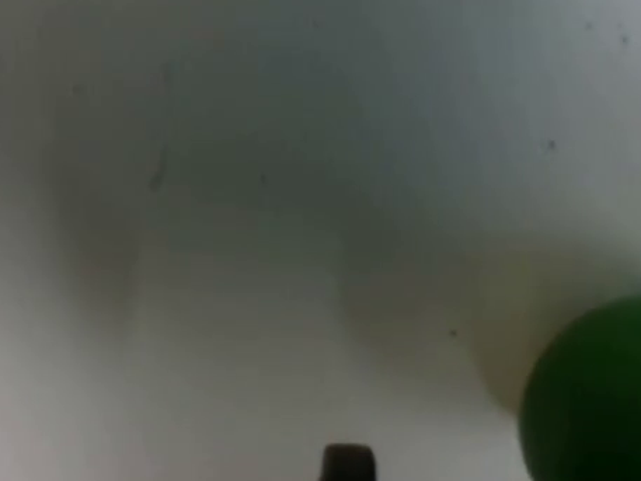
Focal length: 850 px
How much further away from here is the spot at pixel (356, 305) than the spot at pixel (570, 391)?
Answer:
2.4 cm
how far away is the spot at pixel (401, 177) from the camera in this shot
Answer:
14.0 cm
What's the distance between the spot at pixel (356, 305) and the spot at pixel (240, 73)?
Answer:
4.5 cm
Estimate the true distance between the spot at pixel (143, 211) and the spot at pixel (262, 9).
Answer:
3.9 cm
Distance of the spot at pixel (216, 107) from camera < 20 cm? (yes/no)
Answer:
yes
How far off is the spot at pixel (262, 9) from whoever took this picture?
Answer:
12.9 cm
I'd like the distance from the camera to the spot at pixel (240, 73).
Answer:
13.3 cm
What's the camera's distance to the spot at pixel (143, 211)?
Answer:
14.3 cm
